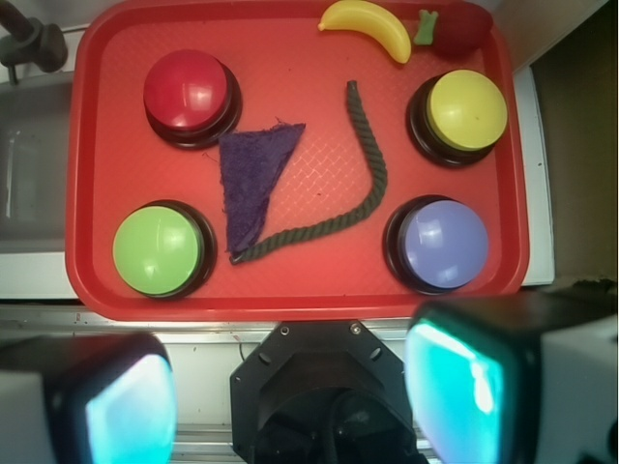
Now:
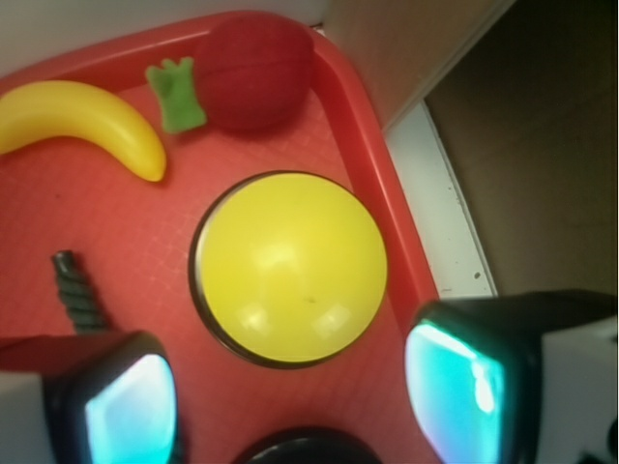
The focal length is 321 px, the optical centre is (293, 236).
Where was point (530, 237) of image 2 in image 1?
[570, 141]
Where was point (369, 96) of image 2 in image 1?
[509, 54]
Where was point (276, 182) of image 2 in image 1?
[467, 71]
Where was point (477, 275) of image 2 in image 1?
[538, 165]
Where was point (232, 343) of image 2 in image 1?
[431, 132]
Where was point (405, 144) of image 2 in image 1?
[517, 87]
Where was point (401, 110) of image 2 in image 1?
[524, 62]
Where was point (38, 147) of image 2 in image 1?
[344, 32]
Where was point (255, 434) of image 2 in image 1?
[414, 194]
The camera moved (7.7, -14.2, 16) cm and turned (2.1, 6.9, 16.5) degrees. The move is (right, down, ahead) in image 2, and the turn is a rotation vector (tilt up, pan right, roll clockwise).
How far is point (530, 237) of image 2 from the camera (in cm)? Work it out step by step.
In image 1: (570, 141)
Lens distortion: too large to triangulate
Estimated depth ≈ 14.3 cm
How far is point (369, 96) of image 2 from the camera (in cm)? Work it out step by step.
In image 1: (509, 54)
Lens distortion: too large to triangulate
Estimated depth ≈ 14.7 cm
